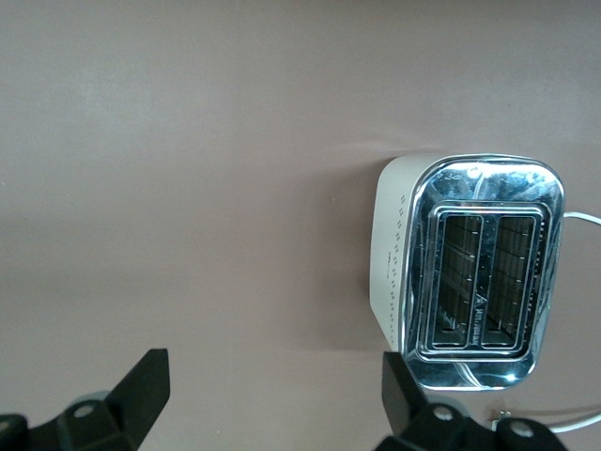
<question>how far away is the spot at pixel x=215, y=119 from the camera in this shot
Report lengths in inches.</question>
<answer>19 inches.</answer>
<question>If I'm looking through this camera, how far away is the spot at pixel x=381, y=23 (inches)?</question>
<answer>19 inches.</answer>
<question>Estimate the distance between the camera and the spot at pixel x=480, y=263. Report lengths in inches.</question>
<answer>14 inches.</answer>
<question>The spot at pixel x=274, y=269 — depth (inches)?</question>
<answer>21 inches.</answer>
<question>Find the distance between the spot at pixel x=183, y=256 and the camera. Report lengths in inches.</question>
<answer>21 inches.</answer>
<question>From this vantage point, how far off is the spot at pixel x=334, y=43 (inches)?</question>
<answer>19 inches.</answer>
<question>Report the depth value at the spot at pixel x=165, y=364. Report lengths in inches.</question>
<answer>6 inches.</answer>
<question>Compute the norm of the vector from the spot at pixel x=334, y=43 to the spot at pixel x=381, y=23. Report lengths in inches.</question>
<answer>3 inches.</answer>
